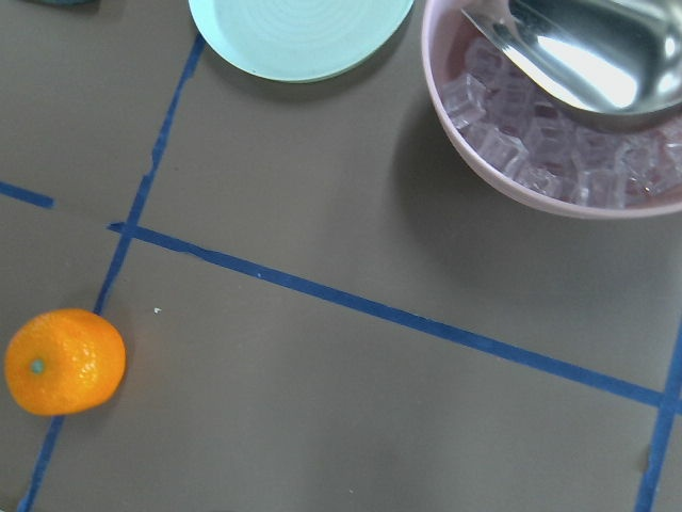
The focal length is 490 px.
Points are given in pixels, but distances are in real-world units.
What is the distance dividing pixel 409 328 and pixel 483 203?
10.5 cm

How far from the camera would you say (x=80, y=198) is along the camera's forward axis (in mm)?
403

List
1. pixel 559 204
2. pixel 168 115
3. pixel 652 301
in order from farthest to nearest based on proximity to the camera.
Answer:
pixel 168 115 > pixel 652 301 > pixel 559 204

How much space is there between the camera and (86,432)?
37.5cm

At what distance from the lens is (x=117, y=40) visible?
16.56 inches

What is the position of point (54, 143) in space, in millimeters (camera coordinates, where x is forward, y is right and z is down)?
(414, -242, -93)

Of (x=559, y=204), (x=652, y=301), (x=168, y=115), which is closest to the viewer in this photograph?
(x=559, y=204)

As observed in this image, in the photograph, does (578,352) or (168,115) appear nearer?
(578,352)

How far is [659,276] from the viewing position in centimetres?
33.4

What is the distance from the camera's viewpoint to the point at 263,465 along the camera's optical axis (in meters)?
0.353

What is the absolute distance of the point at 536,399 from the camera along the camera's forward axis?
33.4 centimetres

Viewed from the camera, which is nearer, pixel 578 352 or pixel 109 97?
pixel 578 352

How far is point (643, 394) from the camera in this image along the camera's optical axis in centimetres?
32.5

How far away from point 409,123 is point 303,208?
0.104 meters

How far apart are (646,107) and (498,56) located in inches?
3.70

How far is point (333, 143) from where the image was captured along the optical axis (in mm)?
380

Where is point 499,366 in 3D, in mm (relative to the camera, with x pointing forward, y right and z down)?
(340, 108, 77)

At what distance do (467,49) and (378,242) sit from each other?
14.2cm

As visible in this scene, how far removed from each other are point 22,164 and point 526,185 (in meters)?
0.401

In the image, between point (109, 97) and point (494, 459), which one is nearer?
point (494, 459)

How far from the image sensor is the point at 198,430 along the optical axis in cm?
36.3

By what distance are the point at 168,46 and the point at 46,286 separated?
22.1 centimetres

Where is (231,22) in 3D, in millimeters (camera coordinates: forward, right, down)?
(400, -90, -188)
